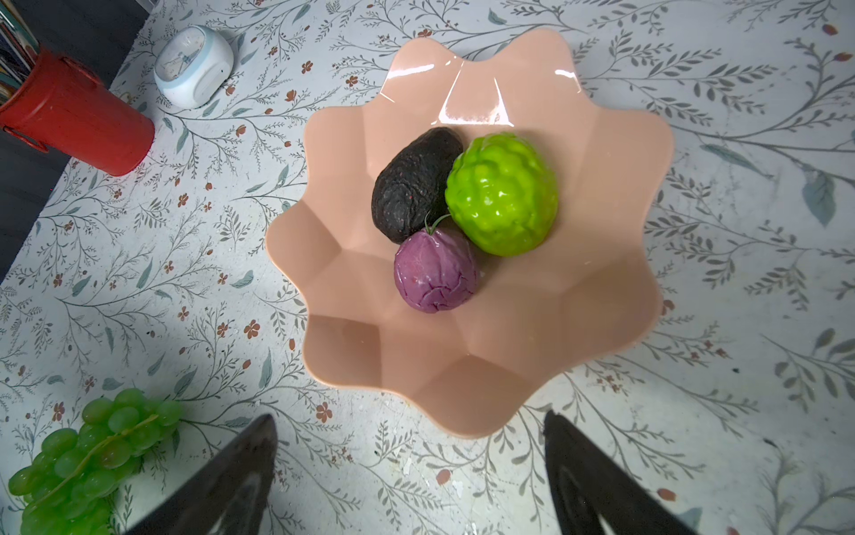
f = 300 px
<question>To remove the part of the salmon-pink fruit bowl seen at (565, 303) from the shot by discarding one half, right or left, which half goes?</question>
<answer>Right.</answer>
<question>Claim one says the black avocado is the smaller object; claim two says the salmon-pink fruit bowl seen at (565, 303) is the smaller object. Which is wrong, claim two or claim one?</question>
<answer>Claim two.</answer>
